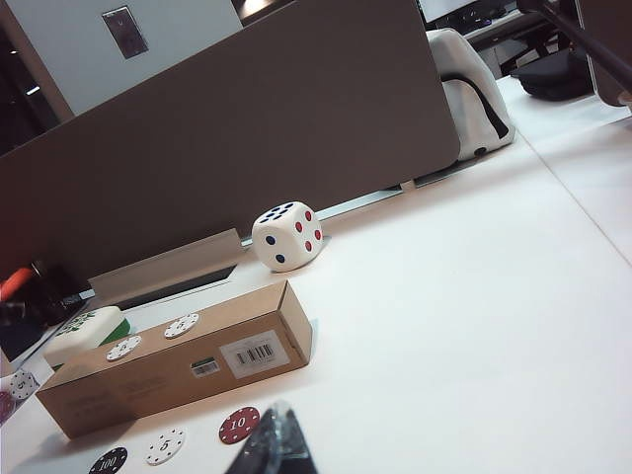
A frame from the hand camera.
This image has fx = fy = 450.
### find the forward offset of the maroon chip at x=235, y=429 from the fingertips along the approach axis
Something like 19 cm.

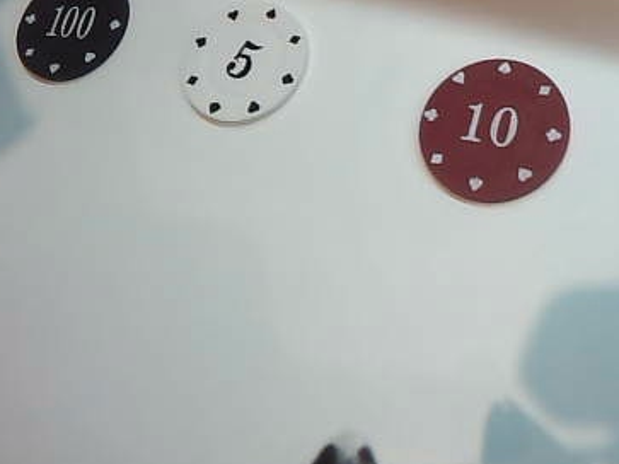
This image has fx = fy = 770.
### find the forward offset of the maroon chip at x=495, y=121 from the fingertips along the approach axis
Something like 11 cm.

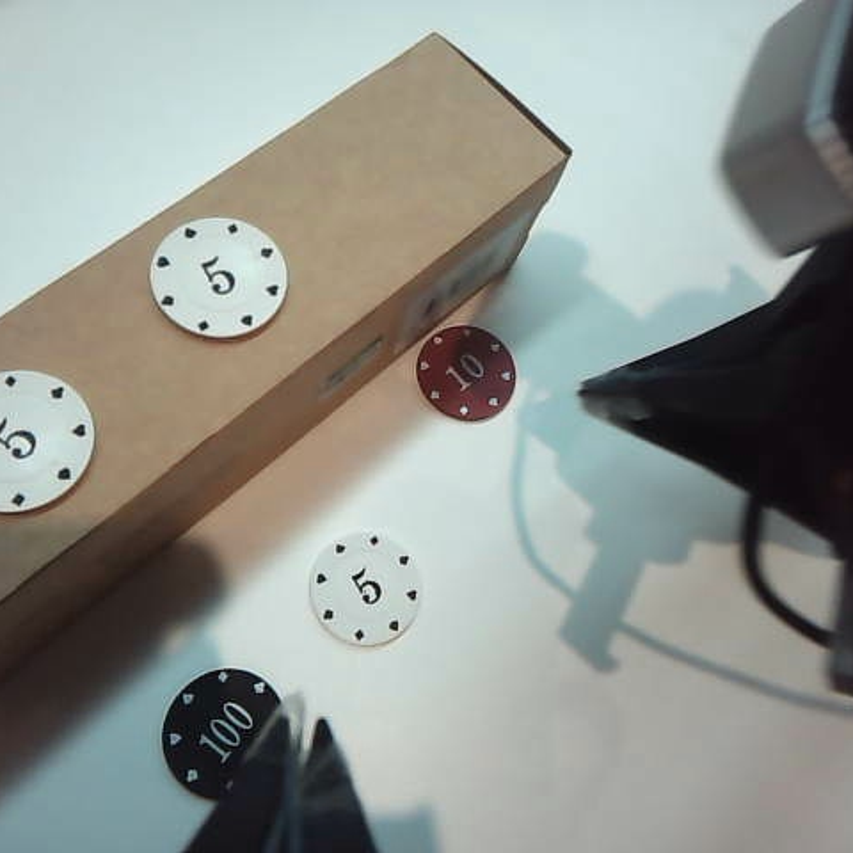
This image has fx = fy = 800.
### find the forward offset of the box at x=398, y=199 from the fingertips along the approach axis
Something like 19 cm.

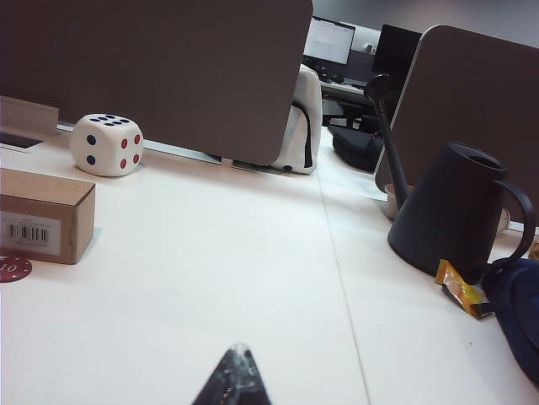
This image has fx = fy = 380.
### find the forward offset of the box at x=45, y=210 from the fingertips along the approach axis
Something like 24 cm.

